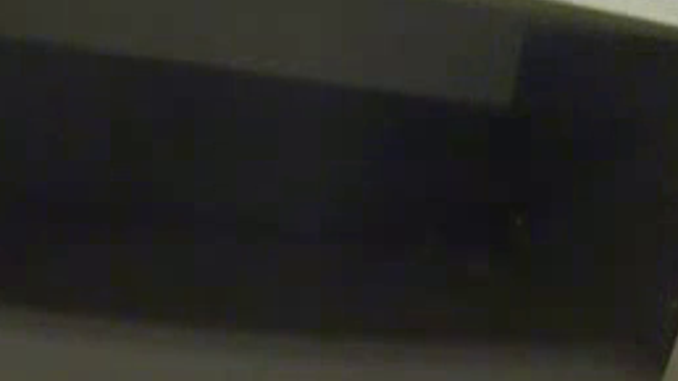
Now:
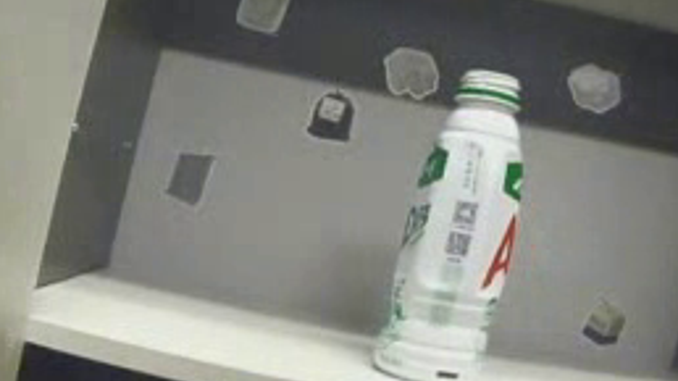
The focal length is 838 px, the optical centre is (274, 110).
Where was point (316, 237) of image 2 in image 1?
out of view
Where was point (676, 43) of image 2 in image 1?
out of view
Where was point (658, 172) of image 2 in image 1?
out of view
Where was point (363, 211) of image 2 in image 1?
out of view
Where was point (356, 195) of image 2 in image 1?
out of view
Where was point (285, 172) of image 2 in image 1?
out of view
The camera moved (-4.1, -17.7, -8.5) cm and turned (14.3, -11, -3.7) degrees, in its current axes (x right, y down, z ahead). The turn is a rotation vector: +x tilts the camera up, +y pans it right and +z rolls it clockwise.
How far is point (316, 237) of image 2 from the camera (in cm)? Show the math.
Same point in image 1: out of view, so can't triangulate
Depth ≈ 67.7 cm
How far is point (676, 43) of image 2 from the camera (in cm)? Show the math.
Same point in image 1: out of view, so can't triangulate
Depth ≈ 69.2 cm
